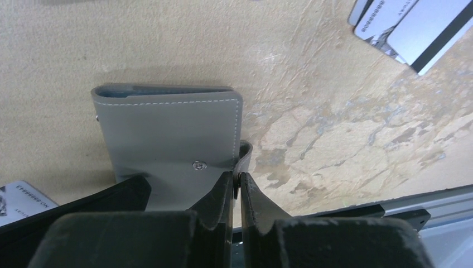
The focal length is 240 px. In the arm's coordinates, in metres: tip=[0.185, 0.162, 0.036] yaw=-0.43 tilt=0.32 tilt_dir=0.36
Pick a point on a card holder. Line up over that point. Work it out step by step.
Card holder: pixel (171, 125)
Where the gripper would land: (233, 166)
Gap right in the image: about -0.034 m
Gap up in the image: about 0.036 m
Image right, in the arm's axes = (cos(yaw), sin(yaw)) = (cos(-0.43), sin(-0.43)) = (0.909, -0.417)
Image up, in the arm's axes = (-sin(yaw), cos(yaw)) = (0.417, 0.909)
Move = gap right * image right + gap up * image up = -0.034 * (0.909, -0.417) + 0.036 * (0.417, 0.909) = (-0.016, 0.047) m
Target = tip + move = (0.185, 0.162) + (-0.016, 0.047) = (0.169, 0.209) m
Length of the move = sqrt((-0.016)^2 + 0.047^2) = 0.050 m
Already lined up (within 0.02 m)? 0.050 >= 0.02, so no
